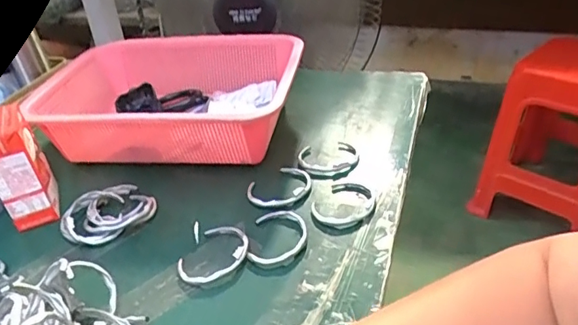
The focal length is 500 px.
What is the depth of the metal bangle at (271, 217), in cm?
45.6
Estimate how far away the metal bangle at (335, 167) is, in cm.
55.0
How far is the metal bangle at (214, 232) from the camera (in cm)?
44.3
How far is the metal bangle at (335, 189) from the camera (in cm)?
48.1
